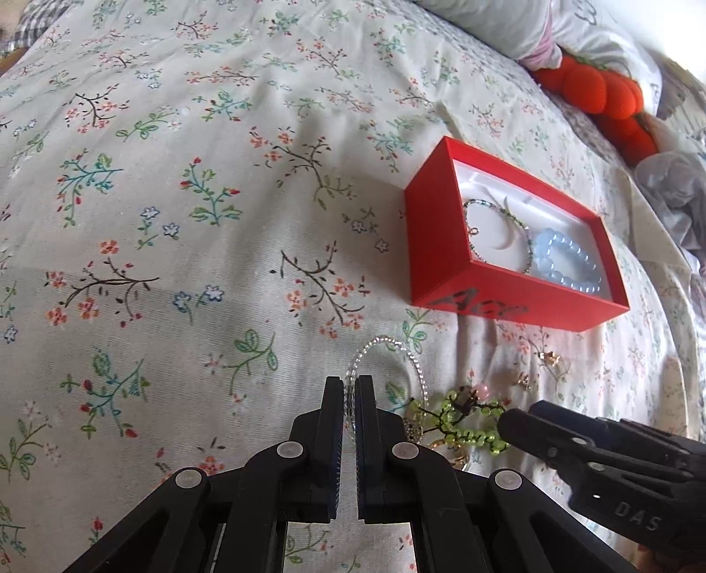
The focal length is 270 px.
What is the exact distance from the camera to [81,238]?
12.2 centimetres

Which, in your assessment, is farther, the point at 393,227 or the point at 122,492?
the point at 393,227

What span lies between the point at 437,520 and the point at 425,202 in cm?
17.6

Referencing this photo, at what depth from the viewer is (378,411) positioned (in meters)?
0.099

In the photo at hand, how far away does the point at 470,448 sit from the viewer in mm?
166

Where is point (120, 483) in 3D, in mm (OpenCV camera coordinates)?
(-97, 78, 93)

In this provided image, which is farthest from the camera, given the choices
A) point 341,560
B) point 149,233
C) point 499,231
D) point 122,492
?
point 499,231

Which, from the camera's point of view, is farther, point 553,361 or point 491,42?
point 491,42

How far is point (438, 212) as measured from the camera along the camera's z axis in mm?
175

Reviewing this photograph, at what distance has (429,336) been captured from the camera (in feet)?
0.608

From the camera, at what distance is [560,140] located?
15.32 inches

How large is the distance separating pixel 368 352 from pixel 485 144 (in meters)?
0.281

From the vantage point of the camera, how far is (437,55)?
1.055 feet

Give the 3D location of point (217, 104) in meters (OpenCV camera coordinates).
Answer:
(-0.098, -0.138, 0.190)

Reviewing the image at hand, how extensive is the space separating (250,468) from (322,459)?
0.019 m

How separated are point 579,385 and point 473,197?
0.171m

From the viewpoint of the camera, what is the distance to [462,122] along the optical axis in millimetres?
323
